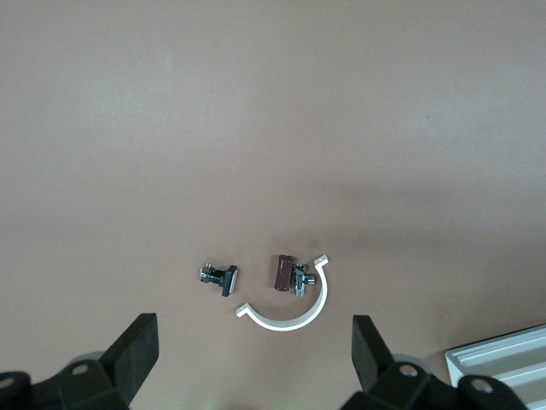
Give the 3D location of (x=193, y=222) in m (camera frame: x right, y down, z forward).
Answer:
(-0.150, 0.025, 0.601)

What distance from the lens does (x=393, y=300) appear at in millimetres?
643

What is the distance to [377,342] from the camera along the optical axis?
0.123 meters

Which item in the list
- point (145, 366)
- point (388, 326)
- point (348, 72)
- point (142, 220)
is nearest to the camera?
point (145, 366)

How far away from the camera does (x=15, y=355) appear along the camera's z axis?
25.28 inches

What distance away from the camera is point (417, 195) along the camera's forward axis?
0.603 m

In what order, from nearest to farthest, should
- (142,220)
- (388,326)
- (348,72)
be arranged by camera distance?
(348,72) → (142,220) → (388,326)

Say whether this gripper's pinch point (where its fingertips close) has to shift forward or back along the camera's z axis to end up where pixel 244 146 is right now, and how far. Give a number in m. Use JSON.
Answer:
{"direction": "forward", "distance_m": 0.413}

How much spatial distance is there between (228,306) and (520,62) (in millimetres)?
677

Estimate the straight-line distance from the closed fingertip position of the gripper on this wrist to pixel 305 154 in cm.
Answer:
45.2

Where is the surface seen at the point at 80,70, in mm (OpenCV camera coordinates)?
(-324, -230, 545)

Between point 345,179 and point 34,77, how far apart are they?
55.3cm

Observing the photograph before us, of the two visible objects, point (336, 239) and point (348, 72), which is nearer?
point (348, 72)

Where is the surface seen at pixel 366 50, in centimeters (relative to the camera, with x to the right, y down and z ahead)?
(15.2, -26.5, 55.2)

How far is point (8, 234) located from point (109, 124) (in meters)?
0.278

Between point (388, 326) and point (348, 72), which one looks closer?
point (348, 72)

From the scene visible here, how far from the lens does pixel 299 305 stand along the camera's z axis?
25.18 inches

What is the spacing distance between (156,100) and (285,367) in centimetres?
56.2

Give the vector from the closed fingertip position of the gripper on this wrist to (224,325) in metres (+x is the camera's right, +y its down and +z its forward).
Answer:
(-0.089, 0.166, 0.479)

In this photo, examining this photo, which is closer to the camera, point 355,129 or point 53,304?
point 355,129

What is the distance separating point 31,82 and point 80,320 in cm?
43.6

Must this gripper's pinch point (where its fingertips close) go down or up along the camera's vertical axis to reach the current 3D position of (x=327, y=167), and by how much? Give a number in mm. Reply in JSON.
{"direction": "up", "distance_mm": 135}

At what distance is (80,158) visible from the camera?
573mm

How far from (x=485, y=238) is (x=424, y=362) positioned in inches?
11.01

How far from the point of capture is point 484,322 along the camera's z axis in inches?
25.97

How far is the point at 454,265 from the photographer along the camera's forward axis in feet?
2.077

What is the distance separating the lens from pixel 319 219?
0.607 m
